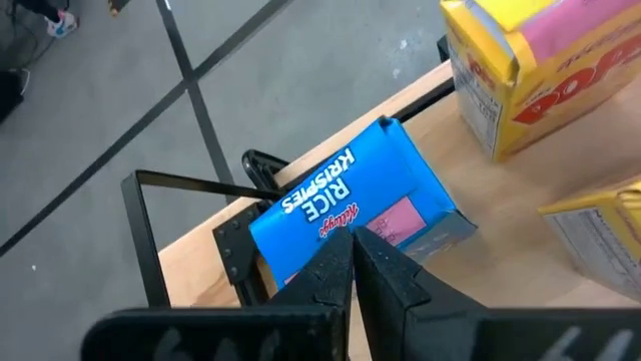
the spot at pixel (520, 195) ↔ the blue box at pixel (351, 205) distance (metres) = 0.1
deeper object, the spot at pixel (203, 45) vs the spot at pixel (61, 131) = spot at pixel (61, 131)
